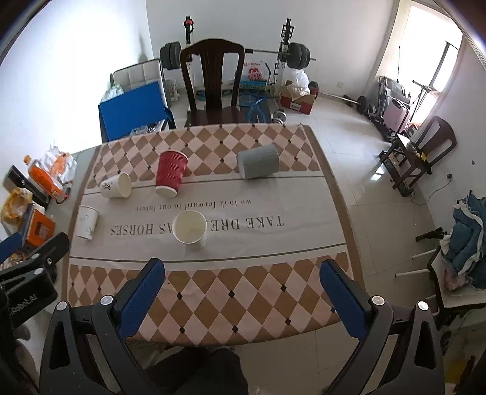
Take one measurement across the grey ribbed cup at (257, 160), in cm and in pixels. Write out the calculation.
Real span ≈ 8.0 cm
Endpoints: (255, 148), (261, 176)
Span in the image = √((261 - 255)² + (176 - 148)²) = 29 px
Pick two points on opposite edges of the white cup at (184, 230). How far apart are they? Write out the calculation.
Real span ≈ 7.4 cm
Endpoints: (172, 230), (206, 230)
Span in the image = 206 - 172 = 34 px
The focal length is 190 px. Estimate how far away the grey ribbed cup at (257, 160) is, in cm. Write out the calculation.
Depth = focal length · real span / span in the image = 190 · 8.0 / 29 = 52.4 cm
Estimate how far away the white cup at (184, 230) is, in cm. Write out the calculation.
Depth = focal length · real span / span in the image = 190 · 7.4 / 34 = 41.4 cm
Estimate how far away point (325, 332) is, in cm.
88.7
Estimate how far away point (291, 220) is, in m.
0.485
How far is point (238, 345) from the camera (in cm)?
84.5
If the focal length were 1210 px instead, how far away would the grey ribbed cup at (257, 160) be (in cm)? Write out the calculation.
Depth = focal length · real span / span in the image = 1210 · 8.0 / 29 = 333.8 cm
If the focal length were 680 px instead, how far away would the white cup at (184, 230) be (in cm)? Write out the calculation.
Depth = focal length · real span / span in the image = 680 · 7.4 / 34 = 148.0 cm
